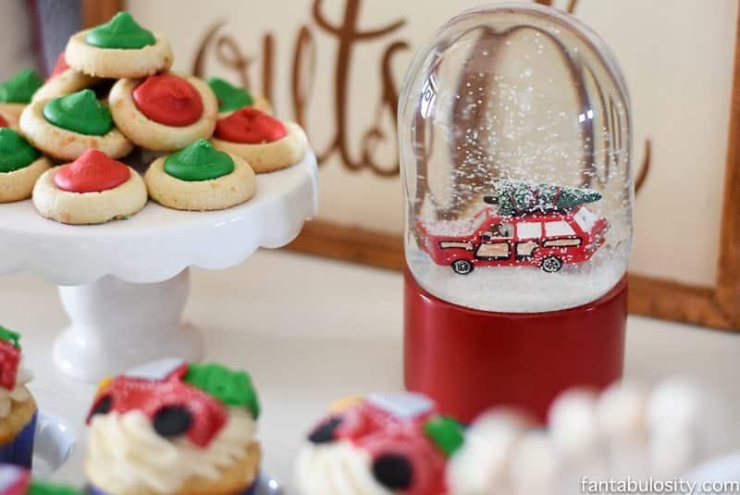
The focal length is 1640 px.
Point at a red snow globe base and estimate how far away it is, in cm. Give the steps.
Pixel: (510, 351)
Endpoints: (404, 356), (622, 345)
Size in pixels = sqrt((622 - 404)**2 + (356 - 345)**2) = 218 px
True size ~ 9.2 cm
Distance = focal length * true size / size in pixels = 1640 * 9.2 / 218 = 69.2 cm
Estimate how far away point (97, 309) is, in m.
0.735
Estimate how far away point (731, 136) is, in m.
0.747
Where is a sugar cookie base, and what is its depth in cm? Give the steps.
Pixel: (67, 138)
Endpoints: (18, 124), (129, 152)
Size in pixels = sqrt((129 - 18)**2 + (152 - 124)**2) = 114 px
True size ~ 4.8 cm
Distance = focal length * true size / size in pixels = 1640 * 4.8 / 114 = 69.1 cm
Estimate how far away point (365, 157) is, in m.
0.843
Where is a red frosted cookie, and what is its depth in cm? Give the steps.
Pixel: (164, 110)
Endpoints: (110, 106), (217, 114)
Size in pixels = sqrt((217 - 110)**2 + (114 - 106)**2) = 107 px
True size ~ 4.6 cm
Distance = focal length * true size / size in pixels = 1640 * 4.6 / 107 = 70.5 cm
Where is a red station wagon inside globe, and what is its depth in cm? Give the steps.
Pixel: (514, 240)
Endpoints: (422, 245), (603, 236)
Size in pixels = sqrt((603 - 422)**2 + (245 - 236)**2) = 181 px
True size ~ 7.8 cm
Distance = focal length * true size / size in pixels = 1640 * 7.8 / 181 = 70.7 cm
